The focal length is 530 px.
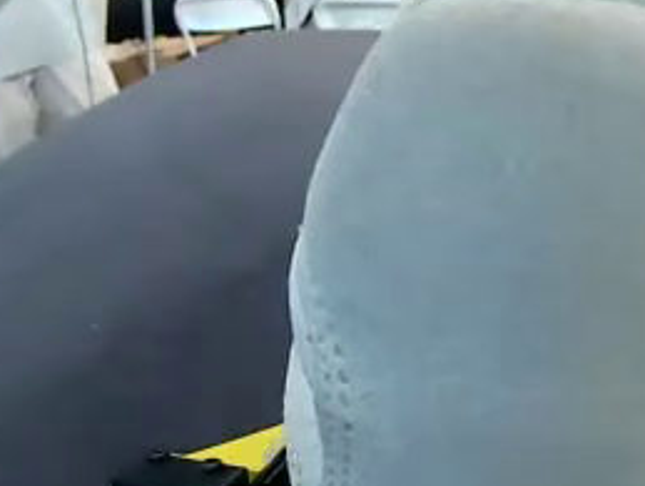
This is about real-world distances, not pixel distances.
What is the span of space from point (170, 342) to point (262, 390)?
0.152ft

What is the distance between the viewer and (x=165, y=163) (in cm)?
35.1

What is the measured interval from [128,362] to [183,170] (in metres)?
0.179

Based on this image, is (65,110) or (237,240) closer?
(237,240)

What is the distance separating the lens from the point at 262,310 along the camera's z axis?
0.203 meters

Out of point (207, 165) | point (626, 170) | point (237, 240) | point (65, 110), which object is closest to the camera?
point (626, 170)

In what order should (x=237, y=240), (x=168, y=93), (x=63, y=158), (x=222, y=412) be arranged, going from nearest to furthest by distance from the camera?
(x=222, y=412) → (x=237, y=240) → (x=63, y=158) → (x=168, y=93)

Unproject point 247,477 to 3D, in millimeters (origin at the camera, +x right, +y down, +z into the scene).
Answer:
(-15, 38, 82)

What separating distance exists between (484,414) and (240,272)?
0.607 feet

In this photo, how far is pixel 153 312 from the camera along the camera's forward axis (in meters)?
0.208

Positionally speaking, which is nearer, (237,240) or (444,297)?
(444,297)

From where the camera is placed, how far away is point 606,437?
46 millimetres

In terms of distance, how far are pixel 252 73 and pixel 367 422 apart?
0.569m

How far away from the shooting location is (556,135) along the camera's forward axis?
0.154 ft

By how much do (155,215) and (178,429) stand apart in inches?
6.11

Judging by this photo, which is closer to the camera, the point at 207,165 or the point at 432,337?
the point at 432,337

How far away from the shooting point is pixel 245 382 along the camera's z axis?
17.1 centimetres

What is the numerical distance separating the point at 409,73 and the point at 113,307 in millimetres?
193

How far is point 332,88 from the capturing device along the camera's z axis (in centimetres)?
48.9

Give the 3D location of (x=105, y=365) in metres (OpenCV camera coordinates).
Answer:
(-0.084, 0.044, 0.183)

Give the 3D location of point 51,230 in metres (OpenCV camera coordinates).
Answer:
(-0.165, -0.007, 0.283)

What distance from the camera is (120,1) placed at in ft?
8.409

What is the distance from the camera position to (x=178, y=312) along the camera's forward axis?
0.678 feet
